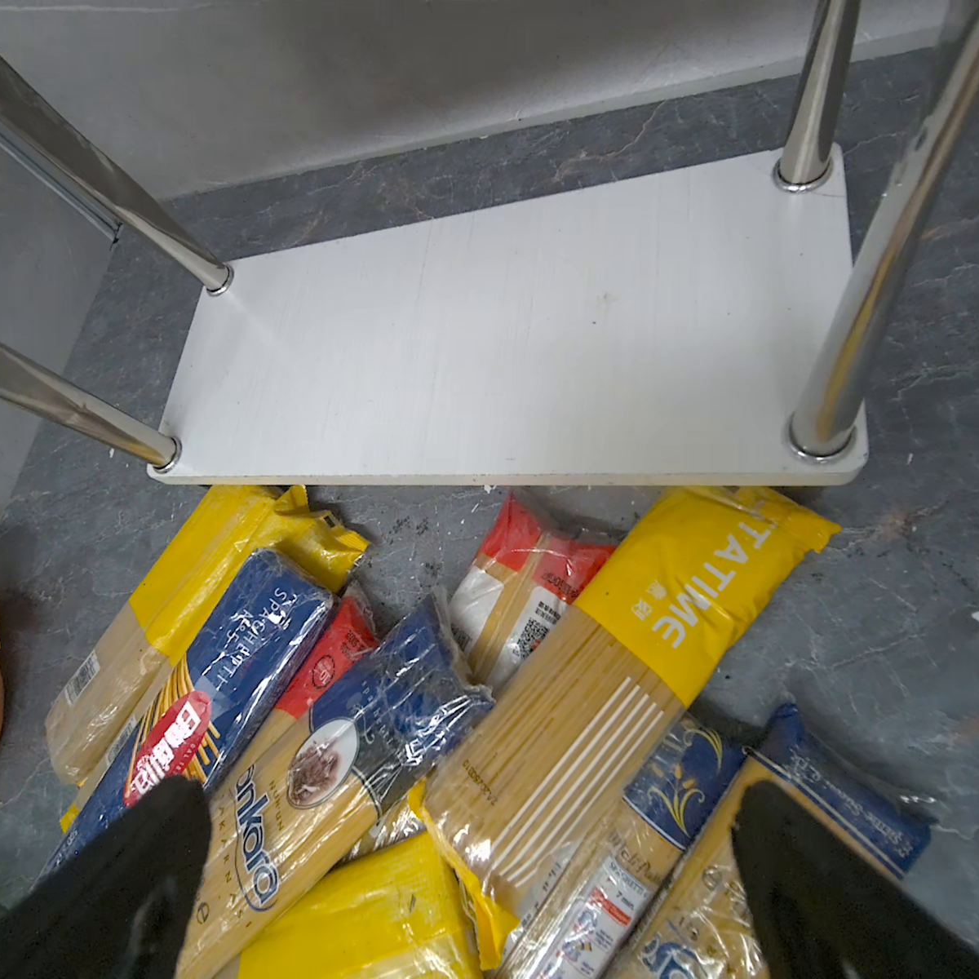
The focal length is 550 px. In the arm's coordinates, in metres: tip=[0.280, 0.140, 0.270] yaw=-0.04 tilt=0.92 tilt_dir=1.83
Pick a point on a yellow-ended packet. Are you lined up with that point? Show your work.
Yellow-ended packet: at (611, 678)
Where the gripper would land if lowered vertically: (613, 758)
Error right in the picture ~ 0.003 m
Error up in the picture ~ 0.035 m
Picture right, in the arm's axes = (cos(yaw), sin(yaw)) = (cos(-0.04), sin(-0.04)) = (0.999, -0.040)
Picture up, in the arm's axes = (-sin(yaw), cos(yaw)) = (0.040, 0.999)
Move = error right * picture right + error up * picture up = 0.003 * (0.999, -0.040) + 0.035 * (0.040, 0.999) = (0.004, 0.035) m
New position = tip + move = (0.280, 0.140) + (0.004, 0.035) = (0.284, 0.175) m
Length of the move = sqrt(0.004**2 + 0.035**2) = 0.035 m
Lined up (within 0.02 m)? 0.035 >= 0.02, so no
